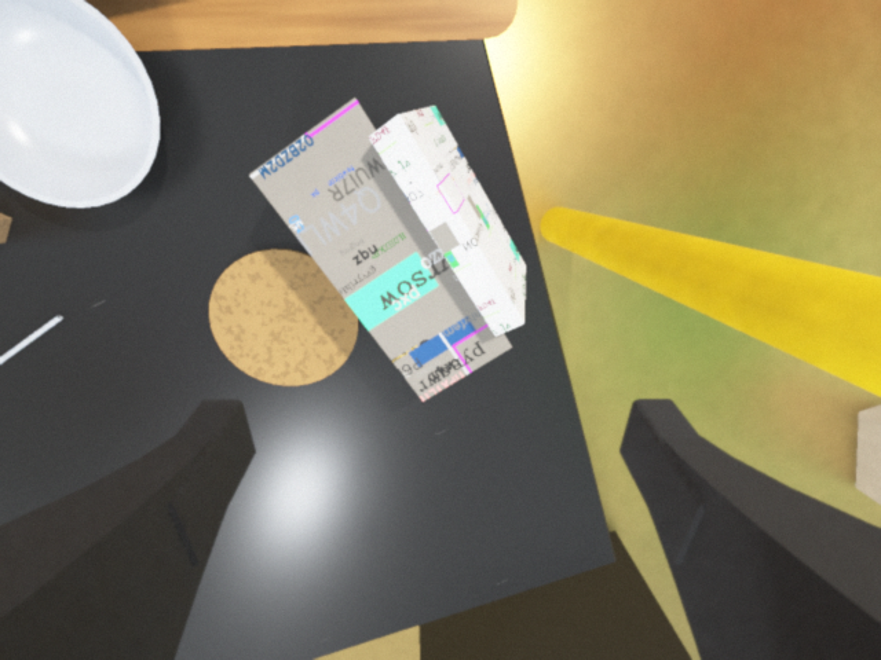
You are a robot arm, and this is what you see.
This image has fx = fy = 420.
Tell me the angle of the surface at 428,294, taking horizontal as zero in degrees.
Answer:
0
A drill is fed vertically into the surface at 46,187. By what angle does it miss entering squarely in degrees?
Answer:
60
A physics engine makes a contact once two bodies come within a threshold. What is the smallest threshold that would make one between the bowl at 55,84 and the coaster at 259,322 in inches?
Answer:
2.3
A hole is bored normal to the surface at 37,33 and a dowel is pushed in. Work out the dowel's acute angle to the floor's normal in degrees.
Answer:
37
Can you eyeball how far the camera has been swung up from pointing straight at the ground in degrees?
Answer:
21
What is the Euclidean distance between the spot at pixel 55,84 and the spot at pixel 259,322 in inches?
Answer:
6.0
